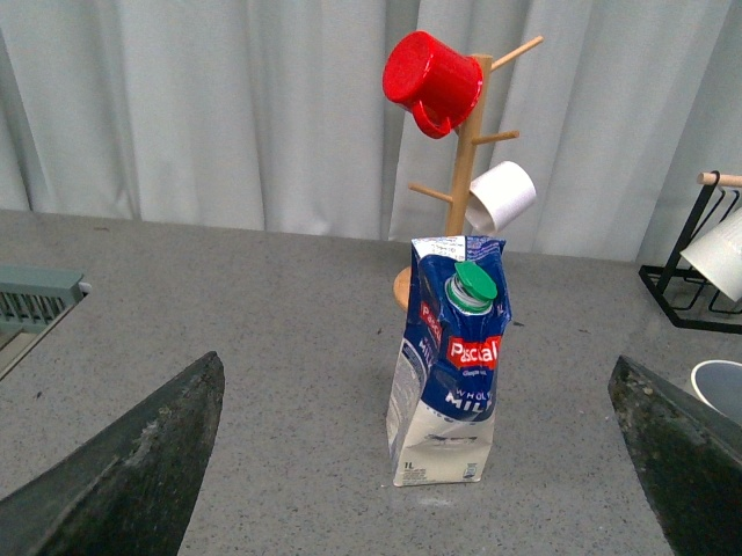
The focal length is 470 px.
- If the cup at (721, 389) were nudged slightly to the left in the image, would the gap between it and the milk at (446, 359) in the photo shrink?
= yes
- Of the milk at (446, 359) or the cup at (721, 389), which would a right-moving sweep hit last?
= the cup
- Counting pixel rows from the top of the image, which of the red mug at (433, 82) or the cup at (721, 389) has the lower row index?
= the red mug
